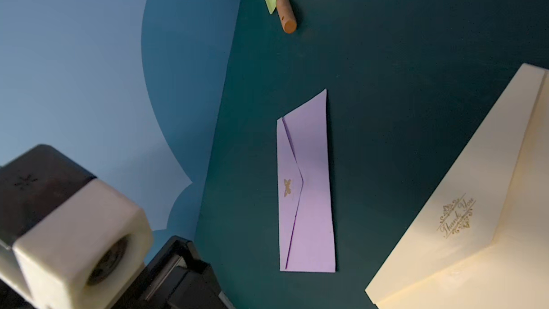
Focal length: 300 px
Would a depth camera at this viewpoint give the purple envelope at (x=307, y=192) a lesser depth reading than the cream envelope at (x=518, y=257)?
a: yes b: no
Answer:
b
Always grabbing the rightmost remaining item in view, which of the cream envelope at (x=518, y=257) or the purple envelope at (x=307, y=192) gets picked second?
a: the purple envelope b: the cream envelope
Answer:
a
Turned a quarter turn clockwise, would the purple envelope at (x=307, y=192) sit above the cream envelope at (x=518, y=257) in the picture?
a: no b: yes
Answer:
b
